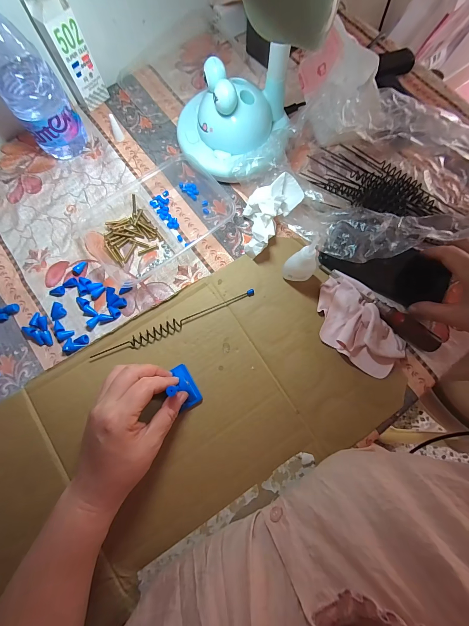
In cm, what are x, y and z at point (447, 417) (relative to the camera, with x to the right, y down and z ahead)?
(45.7, 22.5, 59.9)

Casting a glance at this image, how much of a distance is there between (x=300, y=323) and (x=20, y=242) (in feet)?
1.20

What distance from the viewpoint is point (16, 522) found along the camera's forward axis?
273mm

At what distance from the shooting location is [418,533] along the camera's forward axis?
178 mm

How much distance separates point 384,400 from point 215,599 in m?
0.23

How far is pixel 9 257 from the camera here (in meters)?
0.35

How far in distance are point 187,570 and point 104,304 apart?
0.27m

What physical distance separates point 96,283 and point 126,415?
176 mm

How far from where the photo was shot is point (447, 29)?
686 millimetres

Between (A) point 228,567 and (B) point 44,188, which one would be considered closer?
(A) point 228,567

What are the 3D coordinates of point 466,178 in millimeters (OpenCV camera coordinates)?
(315, -182, 378)

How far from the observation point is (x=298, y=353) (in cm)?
31.9

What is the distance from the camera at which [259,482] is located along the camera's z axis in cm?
28.8

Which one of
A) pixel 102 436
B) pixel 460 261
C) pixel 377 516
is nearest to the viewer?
pixel 377 516

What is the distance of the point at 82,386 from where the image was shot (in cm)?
30.7

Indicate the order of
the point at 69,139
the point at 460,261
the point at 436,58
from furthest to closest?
1. the point at 436,58
2. the point at 69,139
3. the point at 460,261

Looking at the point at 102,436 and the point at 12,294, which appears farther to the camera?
the point at 12,294

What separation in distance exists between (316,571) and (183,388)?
0.587 feet

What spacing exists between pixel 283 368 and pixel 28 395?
28.0 centimetres

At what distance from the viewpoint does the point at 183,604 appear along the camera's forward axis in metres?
0.21

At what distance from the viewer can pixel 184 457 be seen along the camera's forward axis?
0.958ft

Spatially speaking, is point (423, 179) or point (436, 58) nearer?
point (423, 179)

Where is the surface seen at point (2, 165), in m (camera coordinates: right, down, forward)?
(-0.323, -0.205, 0.387)
